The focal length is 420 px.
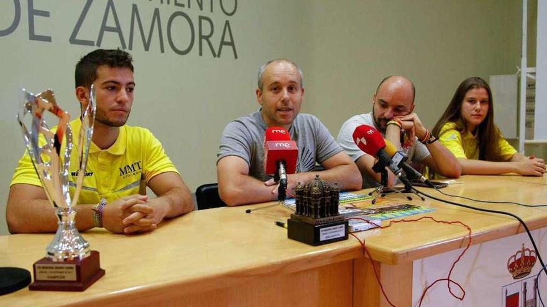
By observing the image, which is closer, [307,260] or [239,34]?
[307,260]

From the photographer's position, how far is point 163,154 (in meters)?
1.80

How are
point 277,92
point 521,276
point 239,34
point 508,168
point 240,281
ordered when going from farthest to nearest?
point 239,34
point 508,168
point 277,92
point 521,276
point 240,281

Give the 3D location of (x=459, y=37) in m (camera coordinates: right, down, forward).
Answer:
(1.97, -1.23, 4.49)

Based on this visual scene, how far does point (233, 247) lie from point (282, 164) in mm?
433

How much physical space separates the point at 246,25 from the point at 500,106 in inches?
116

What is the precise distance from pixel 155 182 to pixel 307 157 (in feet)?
2.54

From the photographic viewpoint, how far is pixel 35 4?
86.4 inches

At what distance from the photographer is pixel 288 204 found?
160 centimetres

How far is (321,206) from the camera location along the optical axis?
1100 mm

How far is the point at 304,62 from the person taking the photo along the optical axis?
3455mm

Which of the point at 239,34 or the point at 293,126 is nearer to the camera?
the point at 293,126

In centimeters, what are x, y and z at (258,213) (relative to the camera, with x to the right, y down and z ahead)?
(-5, 21, 149)

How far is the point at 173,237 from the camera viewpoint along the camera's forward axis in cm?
118

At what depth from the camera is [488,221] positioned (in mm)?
1295

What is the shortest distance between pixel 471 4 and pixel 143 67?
366 centimetres

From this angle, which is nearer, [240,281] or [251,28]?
[240,281]

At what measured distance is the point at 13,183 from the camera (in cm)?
140

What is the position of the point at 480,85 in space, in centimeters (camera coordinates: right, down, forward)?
(131, -43, 269)

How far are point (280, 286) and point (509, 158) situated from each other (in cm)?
229

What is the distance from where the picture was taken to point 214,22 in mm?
2832

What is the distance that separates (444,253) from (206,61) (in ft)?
6.81

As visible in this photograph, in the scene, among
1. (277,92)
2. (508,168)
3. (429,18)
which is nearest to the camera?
(277,92)
